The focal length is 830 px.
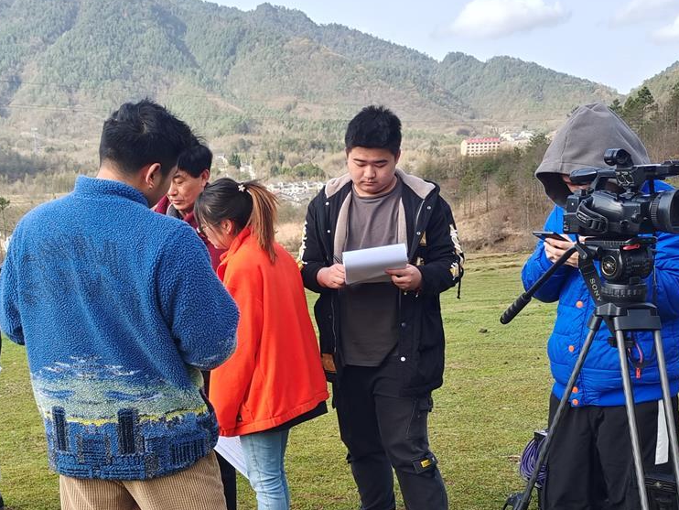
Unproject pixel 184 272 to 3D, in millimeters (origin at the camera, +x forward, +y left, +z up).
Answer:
(2822, 534, -58)

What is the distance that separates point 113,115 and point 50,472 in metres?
4.84

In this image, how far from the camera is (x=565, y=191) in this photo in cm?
381

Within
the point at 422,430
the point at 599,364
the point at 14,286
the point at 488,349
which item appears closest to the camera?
the point at 14,286

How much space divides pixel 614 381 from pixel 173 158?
6.54ft

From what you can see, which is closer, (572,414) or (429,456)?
(572,414)

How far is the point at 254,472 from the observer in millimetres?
4216

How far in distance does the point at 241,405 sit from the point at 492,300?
67.3 feet

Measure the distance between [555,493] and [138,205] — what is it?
7.33 ft

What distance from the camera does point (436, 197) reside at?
15.0ft

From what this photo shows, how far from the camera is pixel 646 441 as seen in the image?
11.5 feet

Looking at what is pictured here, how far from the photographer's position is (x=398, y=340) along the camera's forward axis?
14.4 feet

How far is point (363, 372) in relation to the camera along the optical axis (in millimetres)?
4471

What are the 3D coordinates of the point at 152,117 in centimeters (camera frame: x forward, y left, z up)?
(301, 68, 50)

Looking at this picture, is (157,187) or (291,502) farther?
(291,502)

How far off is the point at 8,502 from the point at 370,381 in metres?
3.33

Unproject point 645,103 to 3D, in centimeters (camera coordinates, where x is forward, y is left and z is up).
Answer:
(8075, -2686, 1319)

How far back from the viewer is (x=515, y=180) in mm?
79361

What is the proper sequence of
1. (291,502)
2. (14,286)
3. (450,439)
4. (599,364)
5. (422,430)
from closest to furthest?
(14,286)
(599,364)
(422,430)
(291,502)
(450,439)

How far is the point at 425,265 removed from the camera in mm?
4385

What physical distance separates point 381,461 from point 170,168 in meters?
2.35

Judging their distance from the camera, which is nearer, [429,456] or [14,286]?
[14,286]

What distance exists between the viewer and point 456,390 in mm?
10231
